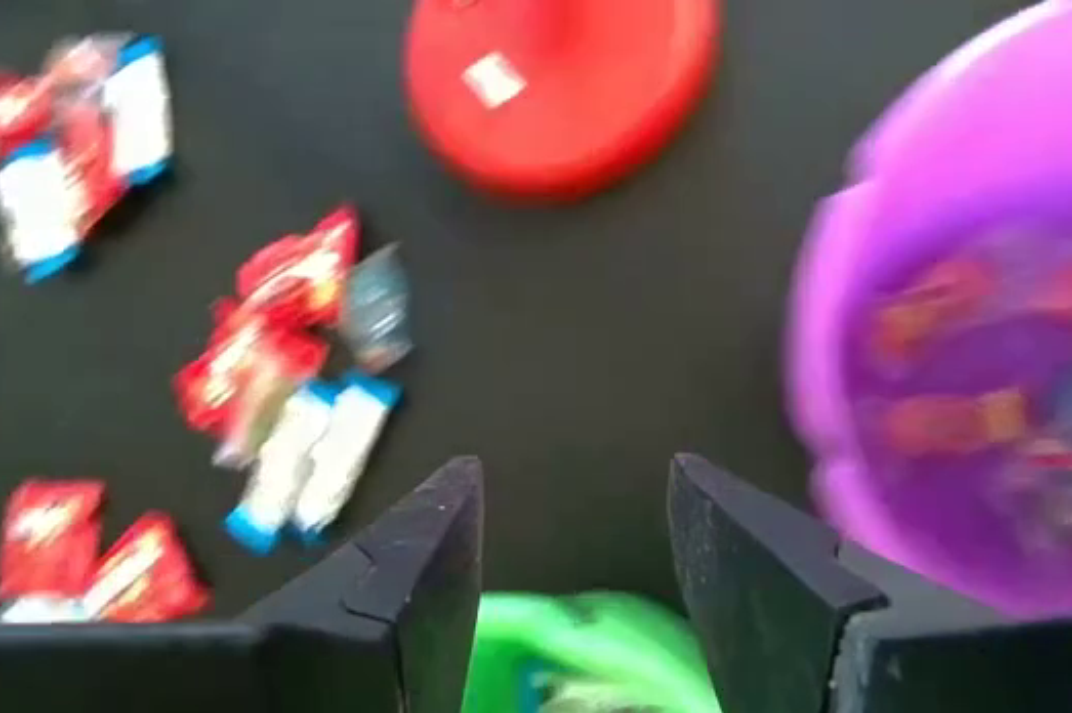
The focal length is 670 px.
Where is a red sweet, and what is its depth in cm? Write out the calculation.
Position in the image: (52, 529)
Edges: (44, 593), (54, 483)
Size in the image = sqrt((54 - 44)^2 + (593 - 483)^2) = 110 px
Real size: about 7.2 cm
Distance = focal length * real size / size in the image = 670 * 7.2 / 110 = 43.9 cm
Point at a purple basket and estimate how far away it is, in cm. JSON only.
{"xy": [976, 330], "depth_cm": 25.8}
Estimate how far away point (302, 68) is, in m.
0.392
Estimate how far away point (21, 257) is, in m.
0.446
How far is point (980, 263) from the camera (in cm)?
25.6
